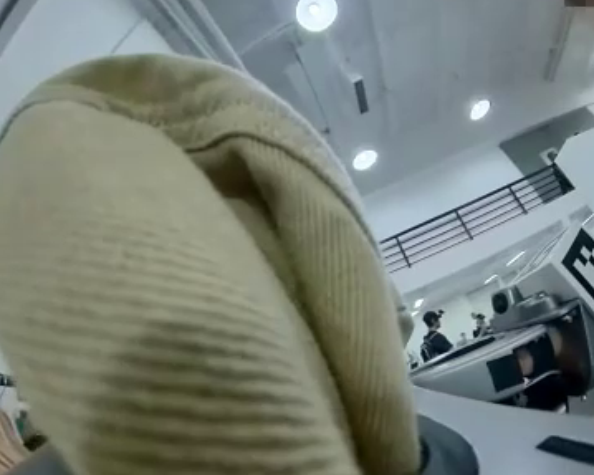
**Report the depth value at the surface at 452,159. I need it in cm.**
Roughly 558.0 centimeters from the viewpoint.

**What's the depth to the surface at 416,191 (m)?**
About 5.630 meters.

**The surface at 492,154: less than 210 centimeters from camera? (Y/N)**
N

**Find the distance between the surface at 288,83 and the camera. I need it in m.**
That's 3.591 meters.

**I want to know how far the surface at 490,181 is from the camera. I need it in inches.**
Its depth is about 193.5 inches.

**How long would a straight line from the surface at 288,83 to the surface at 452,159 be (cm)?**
approx 454.2 centimeters

